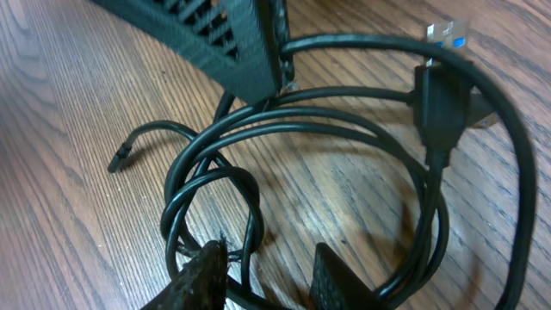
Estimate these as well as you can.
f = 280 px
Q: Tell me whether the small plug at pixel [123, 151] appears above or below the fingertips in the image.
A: The small plug at pixel [123, 151] appears above the fingertips in the image.
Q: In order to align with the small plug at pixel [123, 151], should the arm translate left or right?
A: Left, that's it.
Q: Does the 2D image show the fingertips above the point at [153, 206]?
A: No.
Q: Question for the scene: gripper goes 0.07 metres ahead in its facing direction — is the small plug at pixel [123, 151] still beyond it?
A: Yes
